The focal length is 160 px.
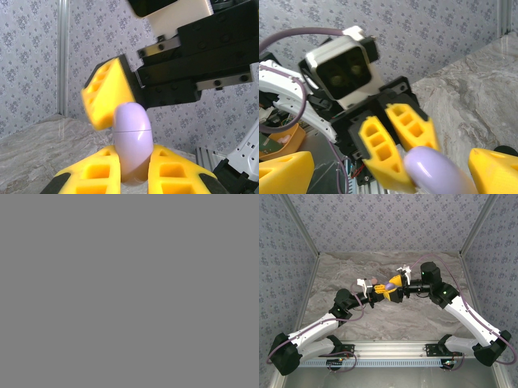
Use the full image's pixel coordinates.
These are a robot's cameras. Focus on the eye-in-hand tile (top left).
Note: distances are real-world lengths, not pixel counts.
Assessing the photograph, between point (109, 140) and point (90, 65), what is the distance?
0.380m

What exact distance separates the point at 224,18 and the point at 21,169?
594 mm

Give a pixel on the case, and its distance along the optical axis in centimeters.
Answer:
(131, 141), 7.6 centimeters

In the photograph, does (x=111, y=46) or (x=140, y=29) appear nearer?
(x=140, y=29)

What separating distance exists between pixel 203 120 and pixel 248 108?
17.6 centimetres

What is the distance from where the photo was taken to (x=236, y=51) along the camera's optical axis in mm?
117

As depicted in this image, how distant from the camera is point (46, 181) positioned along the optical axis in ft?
1.454

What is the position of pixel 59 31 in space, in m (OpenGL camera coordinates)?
(-0.349, 0.321, -0.766)

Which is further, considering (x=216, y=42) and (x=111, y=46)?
(x=111, y=46)

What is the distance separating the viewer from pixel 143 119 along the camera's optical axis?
0.082m

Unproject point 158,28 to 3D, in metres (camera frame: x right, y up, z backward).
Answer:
(0.025, 0.063, -0.145)

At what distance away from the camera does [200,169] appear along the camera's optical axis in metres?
0.064

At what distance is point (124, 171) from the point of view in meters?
0.076

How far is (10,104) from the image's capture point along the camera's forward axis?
615mm

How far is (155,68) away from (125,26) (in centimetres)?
61.4

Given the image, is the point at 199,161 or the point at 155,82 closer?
the point at 155,82

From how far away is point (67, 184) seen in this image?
5.5 centimetres

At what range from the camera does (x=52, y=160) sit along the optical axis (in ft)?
1.708
